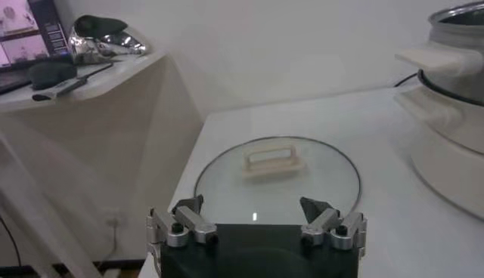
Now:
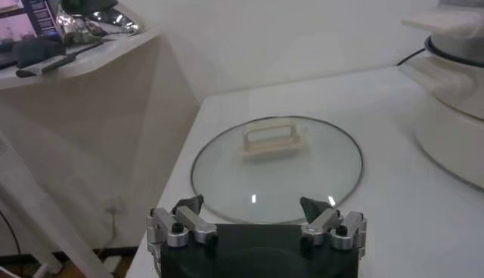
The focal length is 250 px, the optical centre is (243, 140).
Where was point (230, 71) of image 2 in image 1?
[233, 90]
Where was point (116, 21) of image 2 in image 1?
[124, 43]
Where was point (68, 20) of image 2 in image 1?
[80, 41]
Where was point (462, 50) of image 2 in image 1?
[450, 84]
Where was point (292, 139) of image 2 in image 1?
[291, 161]
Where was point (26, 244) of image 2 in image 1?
[26, 256]
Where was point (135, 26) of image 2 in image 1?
[143, 48]
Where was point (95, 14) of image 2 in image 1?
[106, 37]
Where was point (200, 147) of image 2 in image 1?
[202, 166]
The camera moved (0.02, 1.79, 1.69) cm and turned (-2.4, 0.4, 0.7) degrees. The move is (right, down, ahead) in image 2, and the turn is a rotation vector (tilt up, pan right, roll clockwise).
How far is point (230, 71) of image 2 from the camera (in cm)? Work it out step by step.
Same point in image 1: (233, 90)
Lens distortion: small
Without the rotation = (233, 90) rotated by (2.4, -0.4, -0.7) degrees = (230, 79)
Shift in y = 79 - 71 = 8 px, too small to triangulate
Estimated depth: about 69.9 cm
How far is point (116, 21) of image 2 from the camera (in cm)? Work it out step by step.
Same point in image 1: (124, 43)
Lens distortion: small
Without the rotation = (124, 43) rotated by (2.4, -0.4, -0.7) degrees = (118, 32)
Shift in y = 32 - 21 = 11 px
Pixels from centre = 32 - 140 = -108 px
Depth = (focal length * move down - pixels from centre * move ahead) / shift = (250 * 1.79 - (-108) * 1.69) / 11 = (447.5 - (-182.52)) / 11 = 630.02 / 11 = 57.3 cm
